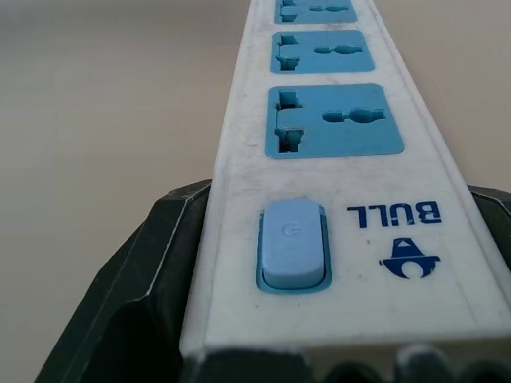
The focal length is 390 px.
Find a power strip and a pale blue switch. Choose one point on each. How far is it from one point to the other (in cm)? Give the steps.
Power strip: at (339, 188), depth ≈ 8.1 cm
Pale blue switch: at (293, 249), depth ≈ 6.7 cm
Gap across the image ≈ 1.3 cm
Depth gap = 8.1 - 6.7 = 1.4 cm
Distance = √(gap across the image² + depth gap²) = √(1.3² + 1.4²) = 1.9 cm
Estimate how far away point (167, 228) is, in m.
0.071
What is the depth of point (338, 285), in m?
0.066
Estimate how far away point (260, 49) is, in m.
0.135
